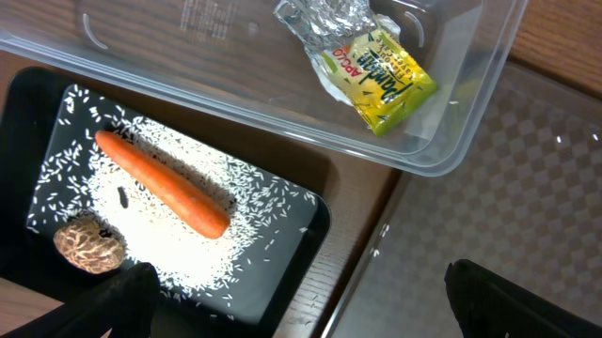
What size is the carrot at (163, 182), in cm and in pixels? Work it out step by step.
Actual span ~ 13.9 cm
Edge pixels: (99, 131), (224, 231)
Apparent span = sqrt((224 - 99)**2 + (231 - 131)**2) = 160 px
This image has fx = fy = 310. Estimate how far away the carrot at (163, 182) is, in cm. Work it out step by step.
Depth = focal length * actual span / apparent span = 310 * 13.9 / 160 = 26.9 cm
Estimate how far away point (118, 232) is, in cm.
29.2
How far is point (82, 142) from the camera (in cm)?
27.6
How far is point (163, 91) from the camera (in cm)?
17.4
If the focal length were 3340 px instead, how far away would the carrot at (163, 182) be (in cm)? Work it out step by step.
Depth = focal length * actual span / apparent span = 3340 * 13.9 / 160 = 290.2 cm
